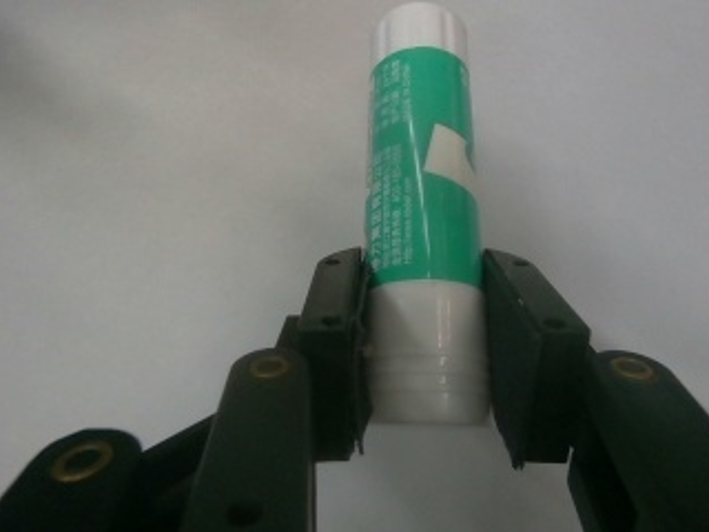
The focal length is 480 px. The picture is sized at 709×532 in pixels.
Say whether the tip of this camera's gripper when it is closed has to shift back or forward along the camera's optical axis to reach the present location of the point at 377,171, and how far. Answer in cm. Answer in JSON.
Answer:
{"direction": "back", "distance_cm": 2.5}

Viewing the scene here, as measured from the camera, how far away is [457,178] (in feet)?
0.273

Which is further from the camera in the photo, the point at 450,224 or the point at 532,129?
the point at 532,129

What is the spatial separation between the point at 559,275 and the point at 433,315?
0.308 ft

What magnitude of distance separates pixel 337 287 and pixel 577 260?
0.341 feet

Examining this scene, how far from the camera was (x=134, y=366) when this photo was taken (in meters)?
0.158

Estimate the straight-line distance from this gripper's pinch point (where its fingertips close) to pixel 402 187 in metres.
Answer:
0.036

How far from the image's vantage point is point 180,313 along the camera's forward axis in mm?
163

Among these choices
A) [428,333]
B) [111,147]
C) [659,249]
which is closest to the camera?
[428,333]

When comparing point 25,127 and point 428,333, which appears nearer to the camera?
point 428,333

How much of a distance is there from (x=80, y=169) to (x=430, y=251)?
0.548ft

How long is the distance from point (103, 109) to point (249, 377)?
0.179 metres

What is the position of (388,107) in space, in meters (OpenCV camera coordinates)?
(0.006, -0.030, 0.090)

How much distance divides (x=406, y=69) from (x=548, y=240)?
0.293ft

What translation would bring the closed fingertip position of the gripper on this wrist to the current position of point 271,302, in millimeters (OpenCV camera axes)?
(-41, 6, 49)

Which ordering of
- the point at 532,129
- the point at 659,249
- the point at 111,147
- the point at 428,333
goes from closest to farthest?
the point at 428,333 < the point at 659,249 < the point at 532,129 < the point at 111,147

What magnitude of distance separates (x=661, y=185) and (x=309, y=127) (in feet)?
0.414

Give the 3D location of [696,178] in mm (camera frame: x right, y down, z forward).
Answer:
(116, -30, 157)

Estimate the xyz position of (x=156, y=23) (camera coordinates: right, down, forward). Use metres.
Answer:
(-0.087, -0.107, 0.215)

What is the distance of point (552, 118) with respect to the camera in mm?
173

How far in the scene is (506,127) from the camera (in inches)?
6.83

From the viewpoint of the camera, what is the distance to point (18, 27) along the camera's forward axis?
0.734 ft

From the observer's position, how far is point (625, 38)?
0.596ft

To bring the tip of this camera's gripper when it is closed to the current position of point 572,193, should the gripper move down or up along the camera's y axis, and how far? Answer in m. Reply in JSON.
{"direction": "up", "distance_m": 0.031}

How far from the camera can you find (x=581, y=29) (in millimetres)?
186

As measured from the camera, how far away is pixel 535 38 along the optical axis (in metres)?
0.187
